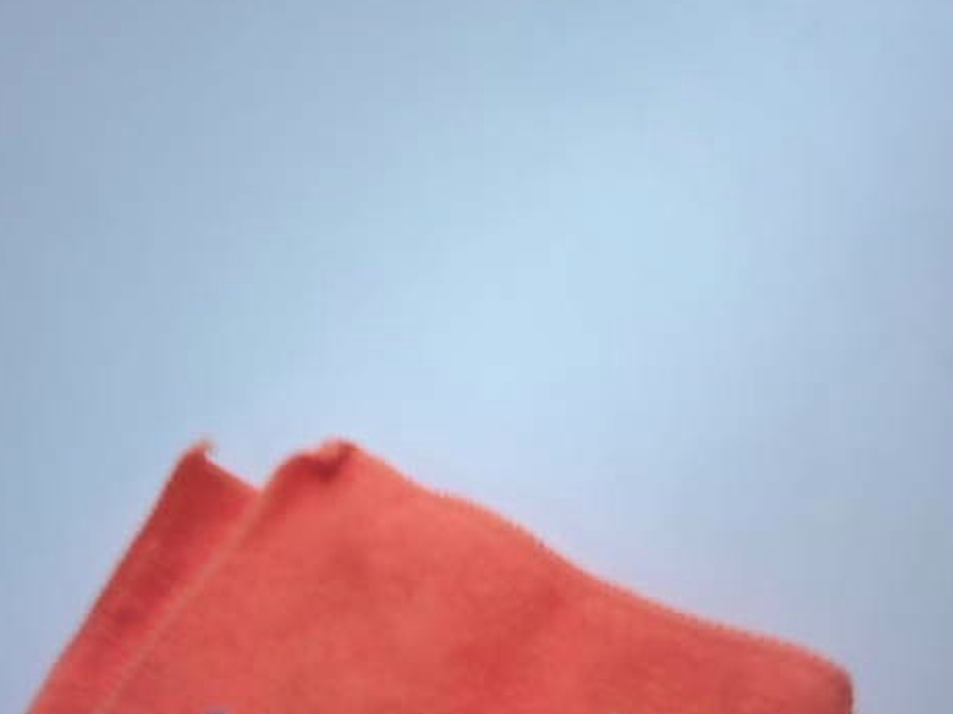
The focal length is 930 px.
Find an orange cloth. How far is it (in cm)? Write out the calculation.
Location: (416, 675)
Opposite edges: (60, 660), (822, 660)
Size in pixels = 822 - 60 = 762 px
Real size ≈ 18.2 cm
Distance from the camera = focal length · real size / size in pixels = 930 · 18.2 / 762 = 22.2 cm
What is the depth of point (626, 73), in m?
0.354
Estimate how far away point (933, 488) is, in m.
0.257
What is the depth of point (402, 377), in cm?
28.4
